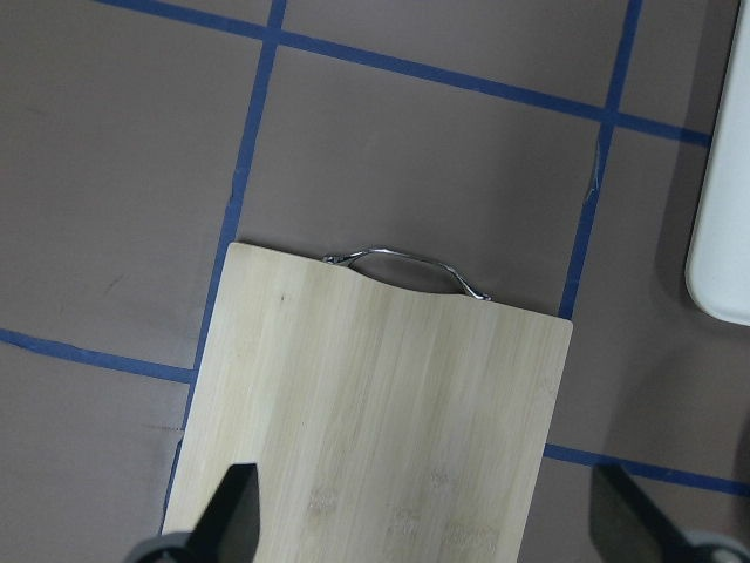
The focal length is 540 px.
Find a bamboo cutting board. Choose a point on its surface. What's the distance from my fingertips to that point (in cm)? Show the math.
Where the fingertips would meet: pixel (420, 478), depth ≈ 16.0 cm
Bamboo cutting board: pixel (389, 409), depth ≈ 37.1 cm
Ahead = object depth - fingertip depth = 37.1 - 16.0 = 21.1 cm
Right of the fingertips ≈ -0.5 cm
Down from the fingertips ≈ 2.9 cm
Distance = sqrt(ahead^2 + right^2 + down^2) = sqrt(21.1^2 + (-0.5)^2 + 2.9^2) = 21.3 cm
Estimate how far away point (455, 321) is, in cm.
37.2
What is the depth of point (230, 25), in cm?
37.2
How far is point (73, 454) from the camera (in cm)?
37.7
